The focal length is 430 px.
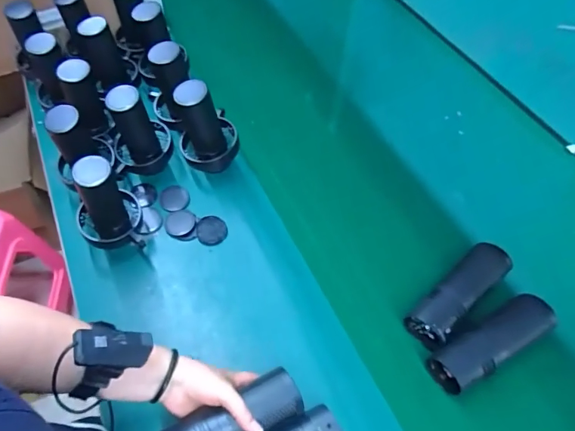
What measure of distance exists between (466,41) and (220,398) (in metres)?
1.076

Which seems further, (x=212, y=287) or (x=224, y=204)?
(x=224, y=204)

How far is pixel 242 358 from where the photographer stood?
58.0 cm

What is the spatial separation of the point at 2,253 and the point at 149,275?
24.95 inches

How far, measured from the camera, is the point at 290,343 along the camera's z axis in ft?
2.017

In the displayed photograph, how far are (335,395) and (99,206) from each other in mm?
440

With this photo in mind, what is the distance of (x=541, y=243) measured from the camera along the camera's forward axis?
0.864 meters

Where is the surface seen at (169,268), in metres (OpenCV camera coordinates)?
(-0.186, 0.083, 0.648)

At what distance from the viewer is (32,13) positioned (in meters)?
0.724

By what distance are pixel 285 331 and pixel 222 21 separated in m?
0.784

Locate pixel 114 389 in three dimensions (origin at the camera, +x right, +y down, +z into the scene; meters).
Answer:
(-0.180, 0.181, 0.416)

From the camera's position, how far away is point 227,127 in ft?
2.420

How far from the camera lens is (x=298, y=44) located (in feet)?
3.691

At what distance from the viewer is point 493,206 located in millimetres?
861

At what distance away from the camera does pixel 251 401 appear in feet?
1.610

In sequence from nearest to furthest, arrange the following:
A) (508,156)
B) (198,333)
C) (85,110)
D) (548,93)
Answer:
(198,333)
(85,110)
(508,156)
(548,93)

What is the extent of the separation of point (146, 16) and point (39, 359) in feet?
1.999

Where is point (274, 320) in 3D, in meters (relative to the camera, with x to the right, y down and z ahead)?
(-0.023, 0.152, 0.621)

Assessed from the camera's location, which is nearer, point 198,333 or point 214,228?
point 198,333

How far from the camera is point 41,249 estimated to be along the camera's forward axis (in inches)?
46.82

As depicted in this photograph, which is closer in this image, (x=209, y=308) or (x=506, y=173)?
(x=209, y=308)

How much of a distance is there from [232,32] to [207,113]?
0.424 meters

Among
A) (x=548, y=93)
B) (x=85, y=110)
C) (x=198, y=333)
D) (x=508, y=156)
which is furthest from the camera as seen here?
(x=548, y=93)
